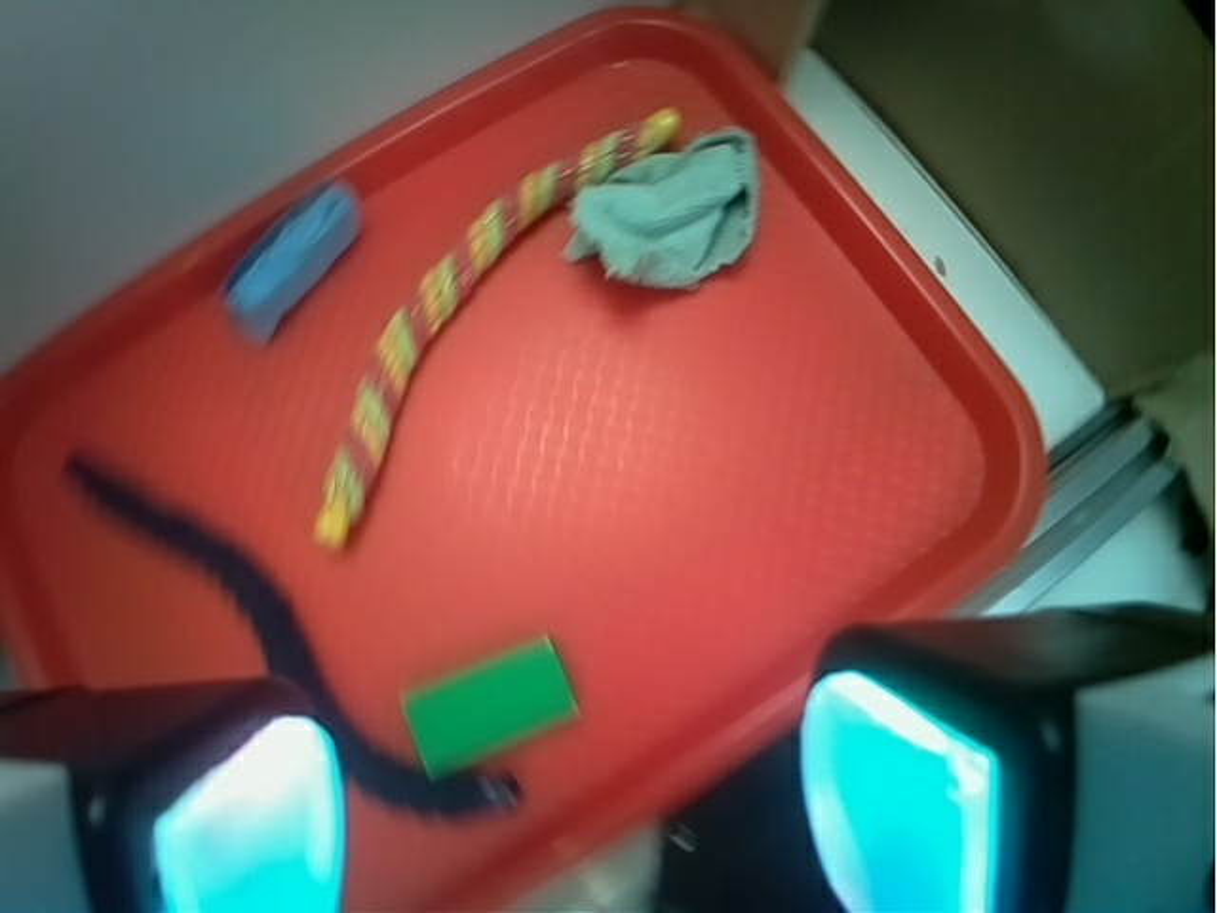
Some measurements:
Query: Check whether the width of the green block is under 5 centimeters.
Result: Yep
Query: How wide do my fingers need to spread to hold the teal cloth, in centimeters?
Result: 8.3 centimeters
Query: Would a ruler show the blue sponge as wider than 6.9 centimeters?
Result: Nope
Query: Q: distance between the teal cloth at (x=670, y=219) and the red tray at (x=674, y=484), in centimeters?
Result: 10.7 centimeters
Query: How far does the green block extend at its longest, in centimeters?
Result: 6.1 centimeters
